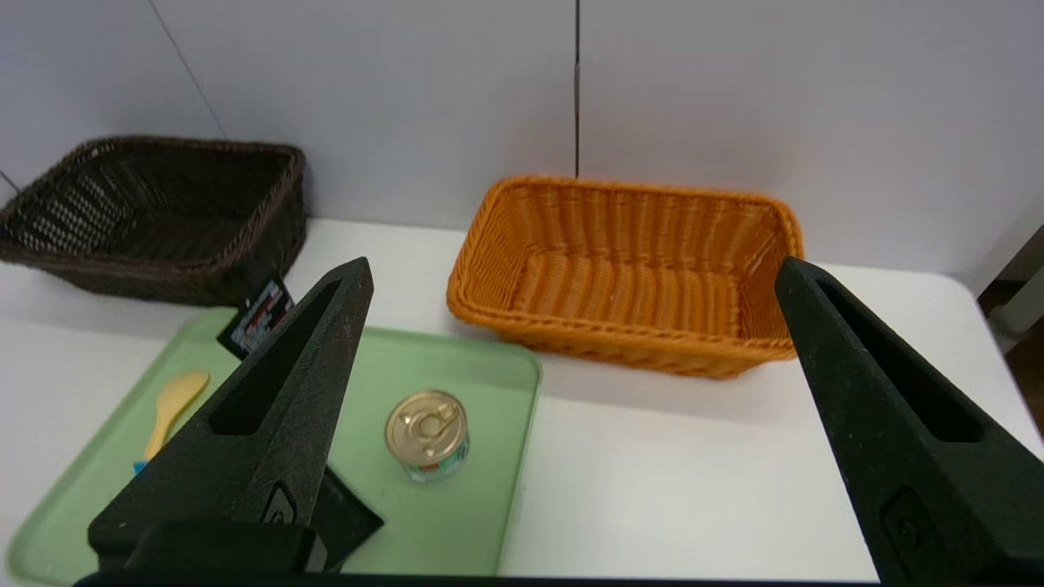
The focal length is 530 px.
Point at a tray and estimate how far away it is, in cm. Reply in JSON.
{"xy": [440, 536], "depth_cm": 39.6}
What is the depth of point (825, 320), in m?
0.098
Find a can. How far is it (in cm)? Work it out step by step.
Pixel: (426, 429)
Edge pixels: (419, 392), (434, 479)
Size in pixels = sqrt((434 - 419)^2 + (479 - 392)^2) = 88 px
Actual size: about 7.1 cm
Depth = focal length * actual size / size in pixels = 530 * 7.1 / 88 = 42.8 cm
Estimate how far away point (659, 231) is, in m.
0.540
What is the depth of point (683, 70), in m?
0.442
